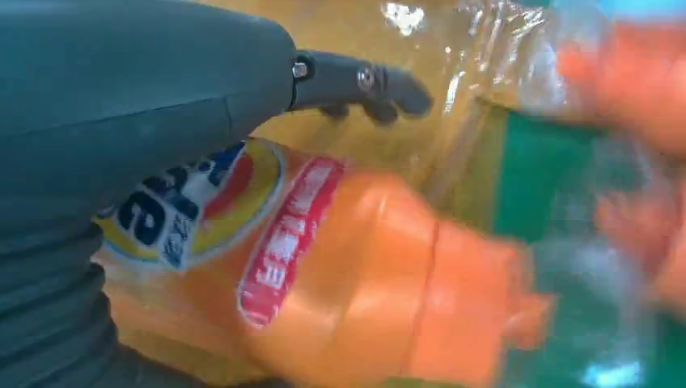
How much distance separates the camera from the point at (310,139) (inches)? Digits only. 7.0
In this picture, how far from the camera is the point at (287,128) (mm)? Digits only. 183
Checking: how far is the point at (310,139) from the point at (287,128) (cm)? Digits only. 1.5
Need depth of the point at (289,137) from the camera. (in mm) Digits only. 180
